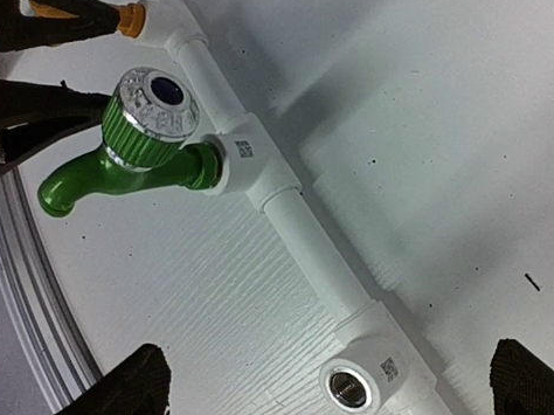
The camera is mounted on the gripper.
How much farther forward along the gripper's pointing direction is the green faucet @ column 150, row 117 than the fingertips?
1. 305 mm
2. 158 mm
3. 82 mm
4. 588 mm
3
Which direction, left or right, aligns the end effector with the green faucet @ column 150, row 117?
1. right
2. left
2
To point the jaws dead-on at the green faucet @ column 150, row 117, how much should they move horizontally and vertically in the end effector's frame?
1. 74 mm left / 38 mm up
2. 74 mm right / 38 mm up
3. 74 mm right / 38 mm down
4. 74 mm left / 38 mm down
1
